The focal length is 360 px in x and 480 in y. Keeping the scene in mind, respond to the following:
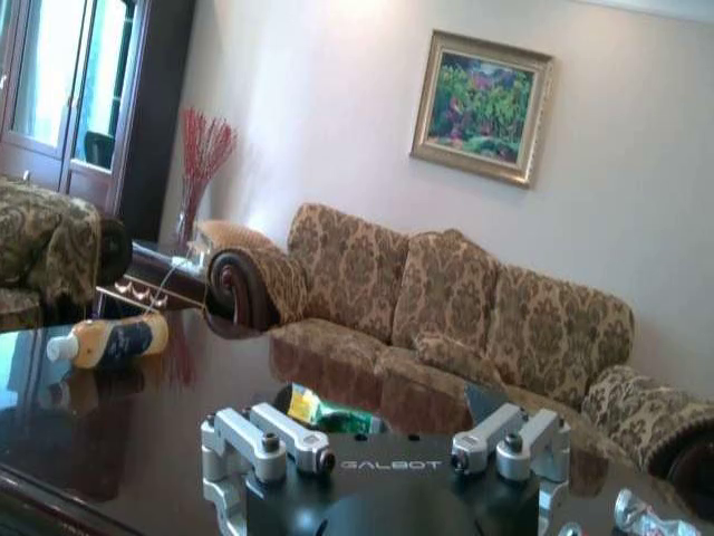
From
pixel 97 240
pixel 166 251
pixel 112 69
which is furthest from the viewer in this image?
pixel 112 69

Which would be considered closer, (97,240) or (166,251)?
(97,240)

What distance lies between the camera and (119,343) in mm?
682

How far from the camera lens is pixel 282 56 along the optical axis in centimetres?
264.9

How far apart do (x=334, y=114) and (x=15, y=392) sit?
228.9cm

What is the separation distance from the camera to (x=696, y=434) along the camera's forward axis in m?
1.368

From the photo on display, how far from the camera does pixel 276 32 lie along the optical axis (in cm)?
265.7

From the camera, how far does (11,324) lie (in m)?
1.005

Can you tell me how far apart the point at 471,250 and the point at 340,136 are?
1.095 metres

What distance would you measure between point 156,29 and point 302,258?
1.567 m

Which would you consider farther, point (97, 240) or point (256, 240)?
point (256, 240)

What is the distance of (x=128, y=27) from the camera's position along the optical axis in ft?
7.978

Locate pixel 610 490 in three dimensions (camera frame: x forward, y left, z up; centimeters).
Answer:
(85.7, -59.5, -39.2)

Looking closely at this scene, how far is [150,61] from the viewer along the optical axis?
2435 mm

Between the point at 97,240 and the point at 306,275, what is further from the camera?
the point at 306,275

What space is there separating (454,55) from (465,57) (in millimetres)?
75

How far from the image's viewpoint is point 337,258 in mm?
2230

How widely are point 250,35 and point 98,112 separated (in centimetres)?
112.0

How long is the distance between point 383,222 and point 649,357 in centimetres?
180.4

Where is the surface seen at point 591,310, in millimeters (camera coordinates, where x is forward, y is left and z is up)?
(2012, -1286, -163)

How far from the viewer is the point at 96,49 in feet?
8.039

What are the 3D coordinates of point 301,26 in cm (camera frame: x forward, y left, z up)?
(262.7, 43.6, 134.0)

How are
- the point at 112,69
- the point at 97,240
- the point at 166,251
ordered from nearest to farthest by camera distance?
the point at 97,240, the point at 166,251, the point at 112,69
